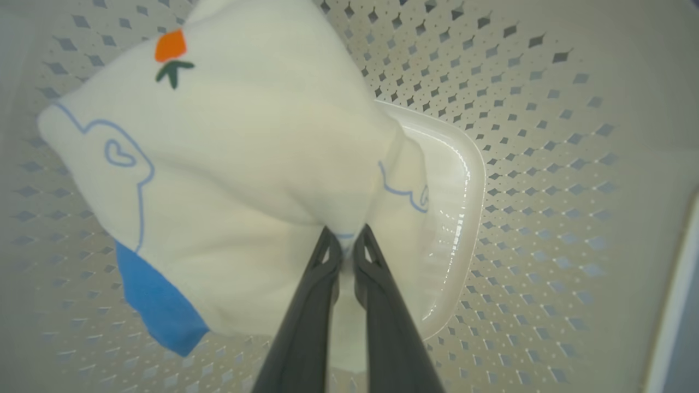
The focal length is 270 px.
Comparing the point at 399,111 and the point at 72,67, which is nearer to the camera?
the point at 72,67

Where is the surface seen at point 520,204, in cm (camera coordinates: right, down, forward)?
(9.7, 0.8, 14.9)

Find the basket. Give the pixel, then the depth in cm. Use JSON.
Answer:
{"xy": [546, 137], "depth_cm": 13.3}

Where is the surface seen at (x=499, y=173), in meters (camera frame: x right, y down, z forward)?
(0.095, -0.010, 0.167)

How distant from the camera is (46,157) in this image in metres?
0.13

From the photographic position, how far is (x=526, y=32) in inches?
4.53

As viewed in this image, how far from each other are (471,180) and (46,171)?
247 millimetres

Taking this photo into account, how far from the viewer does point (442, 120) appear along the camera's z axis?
18.8 centimetres

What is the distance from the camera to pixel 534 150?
14.2cm

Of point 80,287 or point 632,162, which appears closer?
point 632,162

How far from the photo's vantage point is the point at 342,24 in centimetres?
14.9

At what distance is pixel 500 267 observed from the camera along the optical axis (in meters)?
0.15

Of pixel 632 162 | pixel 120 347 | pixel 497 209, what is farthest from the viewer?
pixel 497 209

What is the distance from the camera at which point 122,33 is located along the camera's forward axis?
13.8 centimetres

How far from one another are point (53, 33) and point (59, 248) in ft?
0.34

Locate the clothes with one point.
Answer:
(234,163)

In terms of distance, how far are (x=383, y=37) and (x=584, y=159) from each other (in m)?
0.12

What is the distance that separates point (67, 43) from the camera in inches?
4.85

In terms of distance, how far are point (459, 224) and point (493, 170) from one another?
0.143 ft
